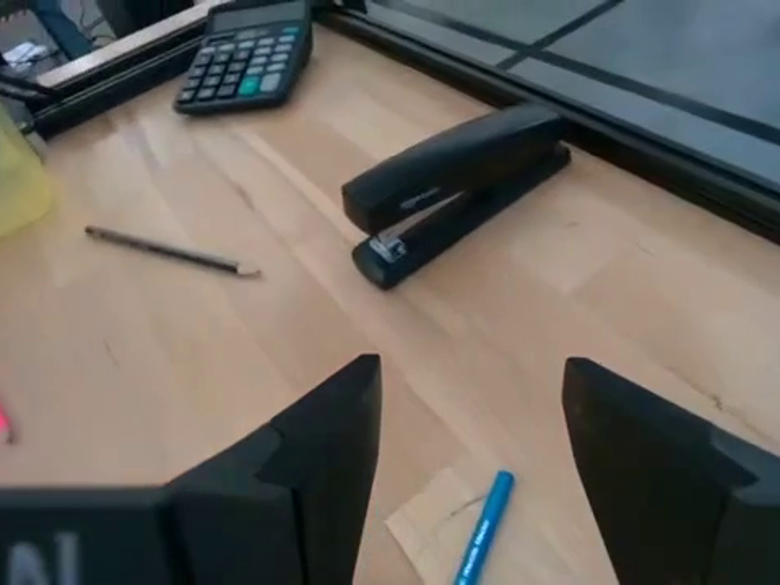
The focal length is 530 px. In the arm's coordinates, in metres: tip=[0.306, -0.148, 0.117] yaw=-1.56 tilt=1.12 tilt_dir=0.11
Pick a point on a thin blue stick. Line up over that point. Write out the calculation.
Thin blue stick: pixel (475, 554)
Spot straight below the gripper: (529, 559)
Gap right in the picture ≈ -0.020 m
Gap up in the picture ≈ 0.002 m
Picture right, in the arm's axes = (cos(yaw), sin(yaw)) = (cos(-1.56), sin(-1.56)) = (0.011, -1.000)
Picture up, in the arm's axes = (-sin(yaw), cos(yaw)) = (1.000, 0.011)
Move = gap right × picture right + gap up × picture up = -0.020 × (0.011, -1.000) + 0.002 × (1.000, 0.011) = (0.002, 0.020) m
New position = tip + move = (0.306, -0.148) + (0.002, 0.020) = (0.308, -0.128) m
Distance to move = √(0.002² + 0.020²) = 0.02010 m
Lined up before moving (within 0.02 m)? 0.02010 ≥ 0.02, so no
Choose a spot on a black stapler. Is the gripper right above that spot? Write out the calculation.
Black stapler: pixel (421, 200)
Spot straight below the gripper: (529, 559)
Gap right in the picture ≈ -0.032 m
Gap up in the picture ≈ 0.165 m
Picture right, in the arm's axes = (cos(yaw), sin(yaw)) = (cos(-1.56), sin(-1.56)) = (0.011, -1.000)
Picture up, in the arm's axes = (-sin(yaw), cos(yaw)) = (1.000, 0.011)
Move = gap right × picture right + gap up × picture up = -0.032 × (0.011, -1.000) + 0.165 × (1.000, 0.011) = (0.165, 0.034) m
New position = tip + move = (0.306, -0.148) + (0.165, 0.034) = (0.471, -0.114) m
Distance to move = √(0.165² + 0.034²) = 0.168 m
Lined up (within 0.02 m)? 0.168 ≥ 0.02, so no
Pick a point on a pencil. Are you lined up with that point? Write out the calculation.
Pencil: pixel (103, 234)
Spot straight below the gripper: (529, 559)
Gap right in the picture ≈ -0.284 m
Gap up in the picture ≈ 0.236 m
Picture right, in the arm's axes = (cos(yaw), sin(yaw)) = (cos(-1.56), sin(-1.56)) = (0.011, -1.000)
Picture up, in the arm's axes = (-sin(yaw), cos(yaw)) = (1.000, 0.011)
Move = gap right × picture right + gap up × picture up = -0.284 × (0.011, -1.000) + 0.236 × (1.000, 0.011) = (0.233, 0.287) m
New position = tip + move = (0.306, -0.148) + (0.233, 0.287) = (0.539, 0.139) m
Distance to move = √(0.233² + 0.287²) = 0.370 m
Lined up (within 0.02 m)? 0.370 ≥ 0.02, so no
